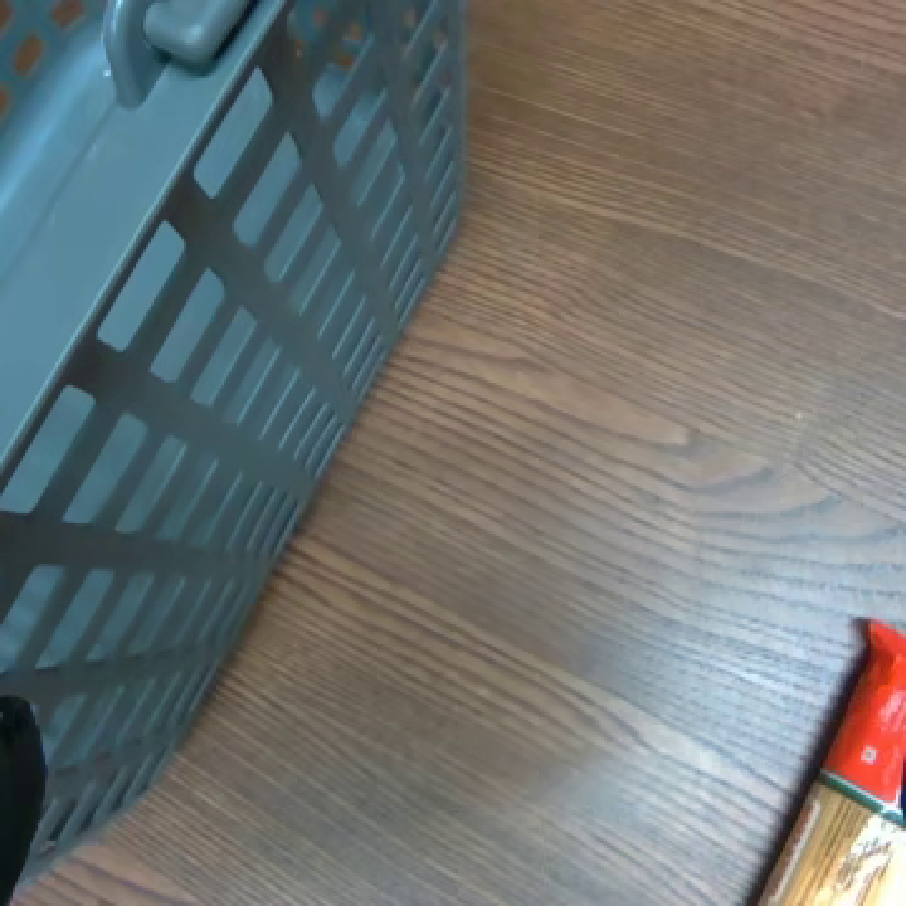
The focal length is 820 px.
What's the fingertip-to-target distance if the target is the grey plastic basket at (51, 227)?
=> The straight-line distance between the gripper tips and the grey plastic basket is 10.2cm.
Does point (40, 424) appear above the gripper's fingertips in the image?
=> Yes.
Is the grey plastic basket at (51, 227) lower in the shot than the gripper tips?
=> No.
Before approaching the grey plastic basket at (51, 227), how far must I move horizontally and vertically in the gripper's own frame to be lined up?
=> The sideways and vertical offset from the gripper's axis to the grey plastic basket at (51, 227) is 6.5cm to the left and 4.8cm up.
